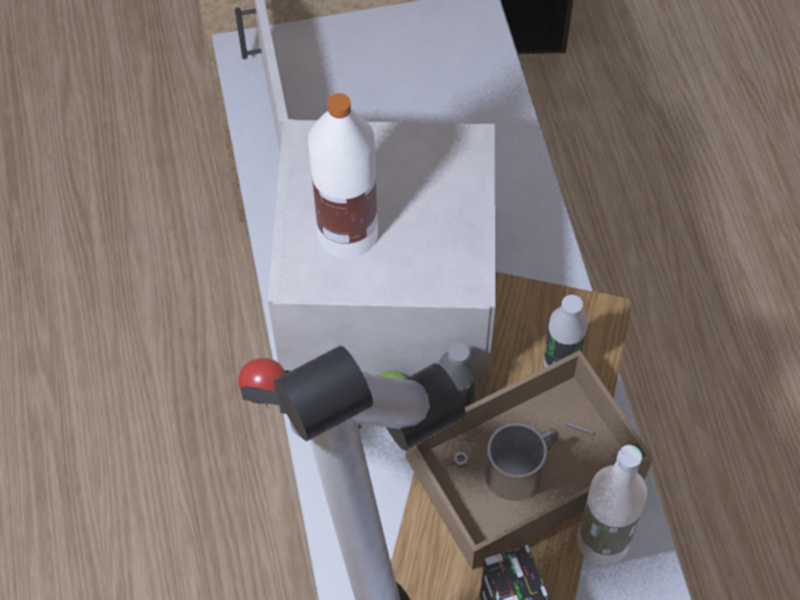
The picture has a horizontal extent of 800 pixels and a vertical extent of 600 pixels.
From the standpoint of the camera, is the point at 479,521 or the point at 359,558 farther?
the point at 479,521

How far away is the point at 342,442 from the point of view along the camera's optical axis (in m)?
1.60

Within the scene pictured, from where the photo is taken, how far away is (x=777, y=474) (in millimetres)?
2875

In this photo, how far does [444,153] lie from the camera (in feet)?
7.34

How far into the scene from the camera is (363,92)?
8.458 ft

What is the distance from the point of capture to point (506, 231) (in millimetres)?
2434

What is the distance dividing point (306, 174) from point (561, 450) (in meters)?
0.56

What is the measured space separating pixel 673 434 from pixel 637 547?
31.03 inches

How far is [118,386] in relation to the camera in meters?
2.98

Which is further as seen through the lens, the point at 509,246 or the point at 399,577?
the point at 509,246

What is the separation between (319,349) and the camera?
2225 mm

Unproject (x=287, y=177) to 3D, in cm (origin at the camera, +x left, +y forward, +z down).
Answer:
(16.8, 221.5, -18.3)

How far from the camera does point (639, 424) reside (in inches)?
115.34

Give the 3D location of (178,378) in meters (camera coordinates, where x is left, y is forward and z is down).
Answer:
(0.446, 2.986, 0.158)

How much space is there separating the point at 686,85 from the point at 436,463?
1466 millimetres

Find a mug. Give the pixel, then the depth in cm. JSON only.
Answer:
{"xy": [517, 460], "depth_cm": 222.2}

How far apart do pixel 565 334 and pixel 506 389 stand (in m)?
0.12

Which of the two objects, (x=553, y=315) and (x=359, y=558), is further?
(x=553, y=315)
